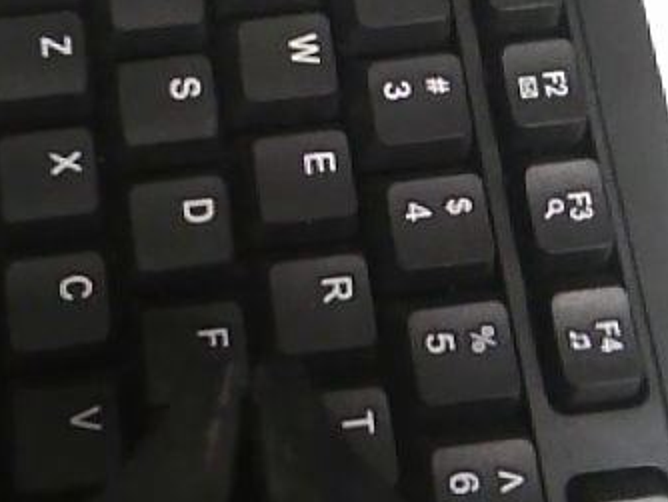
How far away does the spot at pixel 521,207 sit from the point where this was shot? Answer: Roughly 14.9 centimeters
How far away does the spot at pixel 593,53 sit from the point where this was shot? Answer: Roughly 15.7 centimeters
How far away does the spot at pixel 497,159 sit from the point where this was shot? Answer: Roughly 15.3 centimeters
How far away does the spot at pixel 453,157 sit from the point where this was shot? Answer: Roughly 15.1 centimeters
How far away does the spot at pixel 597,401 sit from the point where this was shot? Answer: Roughly 14.6 centimeters
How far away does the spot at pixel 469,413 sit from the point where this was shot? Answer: Roughly 14.2 centimeters
